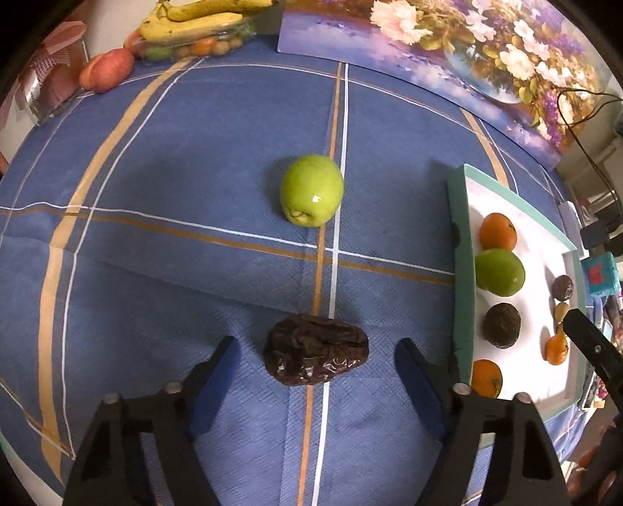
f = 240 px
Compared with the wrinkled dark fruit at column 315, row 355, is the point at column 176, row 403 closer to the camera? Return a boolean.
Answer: True
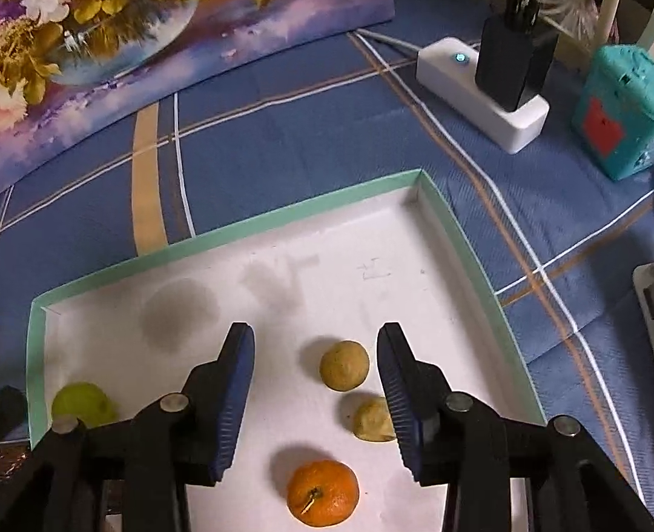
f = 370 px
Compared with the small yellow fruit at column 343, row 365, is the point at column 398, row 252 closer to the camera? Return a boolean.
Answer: False
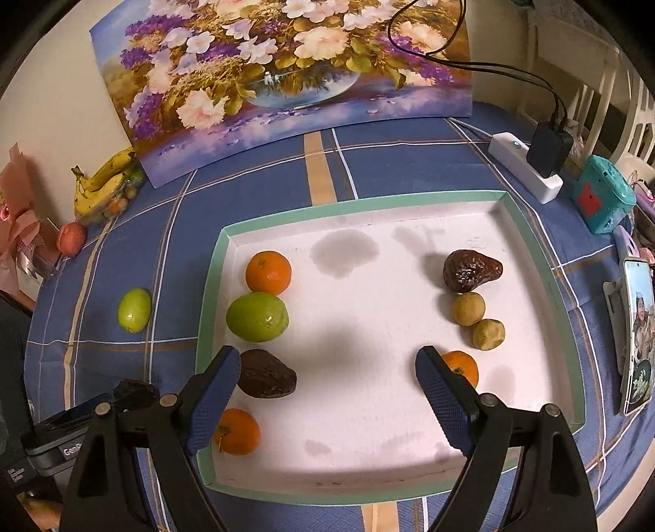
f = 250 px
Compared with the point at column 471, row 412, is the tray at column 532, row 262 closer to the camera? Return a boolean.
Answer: False
